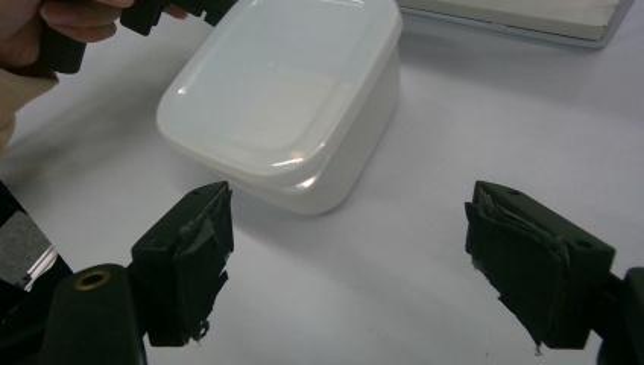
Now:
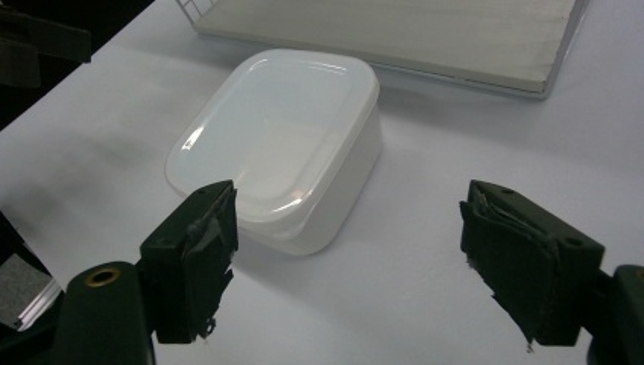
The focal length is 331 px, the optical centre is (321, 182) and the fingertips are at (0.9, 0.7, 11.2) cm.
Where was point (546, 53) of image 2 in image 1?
out of view
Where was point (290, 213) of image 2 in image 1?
[299, 168]
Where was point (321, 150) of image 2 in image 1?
[334, 97]
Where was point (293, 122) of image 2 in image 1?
[302, 64]
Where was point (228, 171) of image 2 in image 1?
[228, 120]
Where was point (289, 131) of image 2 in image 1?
[296, 75]
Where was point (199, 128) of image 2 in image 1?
[195, 71]
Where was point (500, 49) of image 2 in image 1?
out of view
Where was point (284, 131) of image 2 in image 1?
[291, 74]
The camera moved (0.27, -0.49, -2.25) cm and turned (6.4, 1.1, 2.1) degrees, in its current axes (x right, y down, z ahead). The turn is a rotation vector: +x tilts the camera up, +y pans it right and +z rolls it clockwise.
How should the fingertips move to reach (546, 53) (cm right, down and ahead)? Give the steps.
In image 1: out of view, so can't triangulate
Depth by eye ≈ 22.7 cm
Right of the camera ≈ 15.6 cm
Down from the camera ≈ -8.9 cm
From the fingertips = (right, down, depth) − fingertips = (15.6, -8.9, 22.7) − (0.9, 0.7, 11.2) = (14.7, -9.6, 11.5) cm
Between the fingers? no
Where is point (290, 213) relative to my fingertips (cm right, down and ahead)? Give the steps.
In image 1: (299, 168)
Lens distortion: small
With the camera's turn undone = (299, 168) rotated by (-6.4, -1.1, -2.1) degrees = (293, 206)
Parallax in y = 206 − 213 = -7 px, too small to triangulate
Depth by eye ≈ 16.4 cm
Right of the camera = (x − centre x) × depth / focal length = (290 − 321) × 16.4 / 331 = -1.5 cm
Down from the camera = (y − centre y) × depth / focal length = (213 − 182) × 16.4 / 331 = 1.5 cm
From the fingertips = (right, down, depth) − fingertips = (-1.5, 1.5, 16.4) − (0.9, 0.7, 11.2) = (-2.4, 0.8, 5.2) cm
Between the fingers? no
